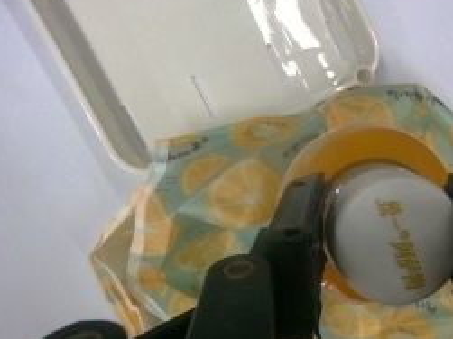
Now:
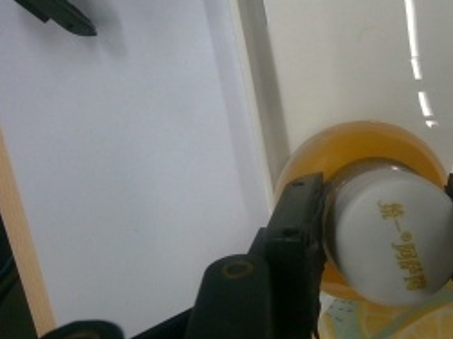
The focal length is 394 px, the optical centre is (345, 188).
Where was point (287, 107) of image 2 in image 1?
[105, 64]
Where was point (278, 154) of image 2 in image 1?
[108, 104]
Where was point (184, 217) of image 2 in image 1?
[39, 180]
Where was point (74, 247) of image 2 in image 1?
out of view
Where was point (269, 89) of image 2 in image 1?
[83, 52]
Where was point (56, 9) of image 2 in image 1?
moved
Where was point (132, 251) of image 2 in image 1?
out of view
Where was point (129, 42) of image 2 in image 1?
out of view
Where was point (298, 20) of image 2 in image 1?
out of view
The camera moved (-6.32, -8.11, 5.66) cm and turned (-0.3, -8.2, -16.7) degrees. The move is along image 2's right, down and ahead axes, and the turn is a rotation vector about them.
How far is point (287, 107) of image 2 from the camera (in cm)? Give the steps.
Match in image 1: (105, 64)
Lens distortion: small
Corrected for the turn = (105, 64) rotated by (0.3, 8.2, 16.7) degrees = (217, 18)
Shift in y = 18 - 107 = -89 px
Pixels from centre = 18 - 188 = -170 px
Depth = (focal length * move down - pixels from centre * move ahead) / shift = (394 * (-8.11) - (-170) * 5.66) / (-89) = (-3195.34 - (-962.2)) / (-89) = -2233.14 / (-89) = 25.1 cm
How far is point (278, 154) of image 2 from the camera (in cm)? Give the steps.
Match in image 1: (108, 104)
Lens distortion: small
Corrected for the turn = (108, 104) rotated by (0.3, 8.2, 16.7) degrees = (209, 55)
Shift in y = 55 - 154 = -99 px
Pixels from centre = 55 - 188 = -133 px
Depth = (focal length * move down - pixels from centre * move ahead) / shift = (394 * (-8.11) - (-133) * 5.66) / (-99) = (-3195.34 - (-752.78)) / (-99) = -2442.56 / (-99) = 24.7 cm
